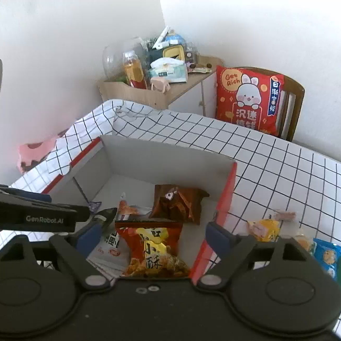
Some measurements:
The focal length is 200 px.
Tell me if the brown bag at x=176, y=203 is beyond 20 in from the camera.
No.
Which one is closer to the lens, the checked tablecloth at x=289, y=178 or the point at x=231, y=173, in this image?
The point at x=231, y=173.
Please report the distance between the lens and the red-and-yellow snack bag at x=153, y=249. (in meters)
0.237 m.
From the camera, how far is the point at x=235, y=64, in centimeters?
93.1 cm.
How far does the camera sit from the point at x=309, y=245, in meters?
0.229 m.
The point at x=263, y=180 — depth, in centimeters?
37.3 cm.
